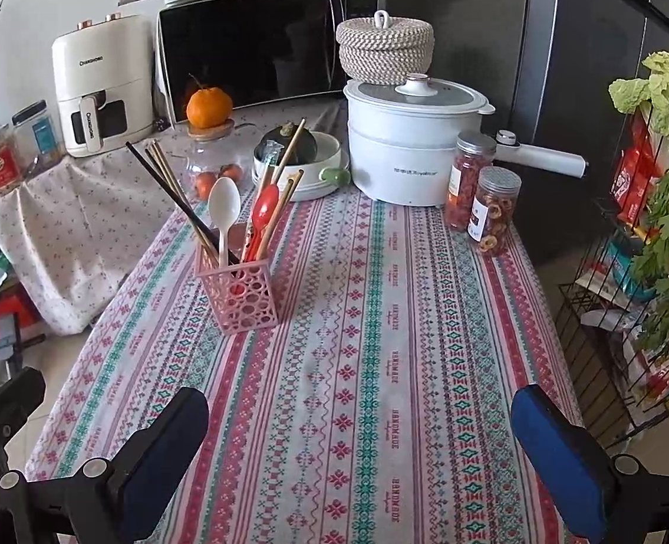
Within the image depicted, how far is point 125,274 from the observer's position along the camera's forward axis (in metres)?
0.721

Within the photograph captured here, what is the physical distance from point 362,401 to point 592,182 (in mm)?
871

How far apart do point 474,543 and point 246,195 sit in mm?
611

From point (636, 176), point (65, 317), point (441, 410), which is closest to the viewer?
point (441, 410)

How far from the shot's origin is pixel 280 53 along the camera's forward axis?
0.641m

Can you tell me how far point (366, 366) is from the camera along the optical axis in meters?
0.368

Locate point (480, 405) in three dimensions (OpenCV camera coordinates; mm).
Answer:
(143, 132, 322)

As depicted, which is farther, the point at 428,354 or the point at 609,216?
the point at 609,216

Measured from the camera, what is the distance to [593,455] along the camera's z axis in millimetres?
62

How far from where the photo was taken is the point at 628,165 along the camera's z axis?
37.1 cm

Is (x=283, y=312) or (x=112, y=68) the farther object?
(x=112, y=68)

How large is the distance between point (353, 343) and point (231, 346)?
13.8 centimetres

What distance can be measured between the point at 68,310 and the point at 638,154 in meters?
1.140

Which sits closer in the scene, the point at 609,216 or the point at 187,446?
the point at 187,446

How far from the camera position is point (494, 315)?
40.8 centimetres

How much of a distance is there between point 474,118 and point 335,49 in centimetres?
37.3

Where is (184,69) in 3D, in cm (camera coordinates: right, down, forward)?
(-29.3, -38.7, 57.9)

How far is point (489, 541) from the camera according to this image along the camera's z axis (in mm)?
214

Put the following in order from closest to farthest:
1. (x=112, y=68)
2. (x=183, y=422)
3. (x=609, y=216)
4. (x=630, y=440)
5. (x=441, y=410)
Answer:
1. (x=183, y=422)
2. (x=441, y=410)
3. (x=609, y=216)
4. (x=630, y=440)
5. (x=112, y=68)

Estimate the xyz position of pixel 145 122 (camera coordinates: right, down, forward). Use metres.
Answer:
(-0.423, -0.331, 0.678)

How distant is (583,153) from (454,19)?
1.445ft

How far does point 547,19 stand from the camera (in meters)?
0.445

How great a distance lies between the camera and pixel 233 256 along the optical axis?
1.311 ft
